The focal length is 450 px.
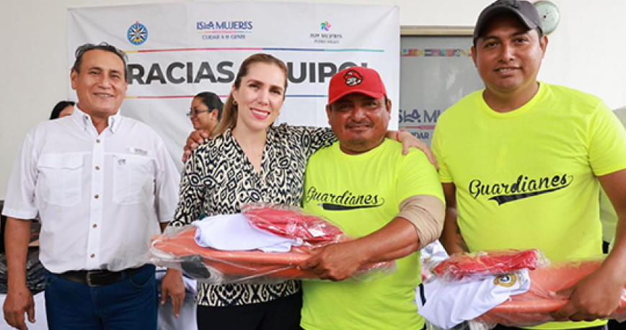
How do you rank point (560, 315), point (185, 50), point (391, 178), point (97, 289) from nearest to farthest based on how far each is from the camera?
1. point (560, 315)
2. point (391, 178)
3. point (97, 289)
4. point (185, 50)

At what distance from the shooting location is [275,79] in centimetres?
147

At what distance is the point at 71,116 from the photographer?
6.38 ft

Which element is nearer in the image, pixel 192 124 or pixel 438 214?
pixel 438 214

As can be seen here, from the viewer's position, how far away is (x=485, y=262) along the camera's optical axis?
1106mm

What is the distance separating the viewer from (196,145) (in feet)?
5.02

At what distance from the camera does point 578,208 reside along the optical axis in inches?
47.6

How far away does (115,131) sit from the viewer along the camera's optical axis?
191 cm

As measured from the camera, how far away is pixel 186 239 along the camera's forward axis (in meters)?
1.21

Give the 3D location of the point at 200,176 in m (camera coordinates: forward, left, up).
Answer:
(1.45, 0.36, -0.04)

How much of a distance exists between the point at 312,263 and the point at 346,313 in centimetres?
28

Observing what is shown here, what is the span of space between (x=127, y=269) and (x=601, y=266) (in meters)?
1.65

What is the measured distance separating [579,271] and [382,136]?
639 millimetres

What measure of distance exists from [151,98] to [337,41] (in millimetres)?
1658

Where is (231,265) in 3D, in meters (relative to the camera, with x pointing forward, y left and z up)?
(1.16, 0.21, -0.26)

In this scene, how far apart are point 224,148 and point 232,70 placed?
248 cm

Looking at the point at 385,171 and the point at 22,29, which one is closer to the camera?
the point at 385,171

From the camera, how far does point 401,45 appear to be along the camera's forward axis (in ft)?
13.1

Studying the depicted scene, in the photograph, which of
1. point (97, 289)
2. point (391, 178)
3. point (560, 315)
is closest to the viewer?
point (560, 315)

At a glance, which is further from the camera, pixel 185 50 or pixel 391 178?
pixel 185 50

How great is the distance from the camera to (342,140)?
138cm

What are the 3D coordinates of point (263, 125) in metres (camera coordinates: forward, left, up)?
(1.46, 0.16, 0.13)

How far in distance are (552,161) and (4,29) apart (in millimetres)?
4405
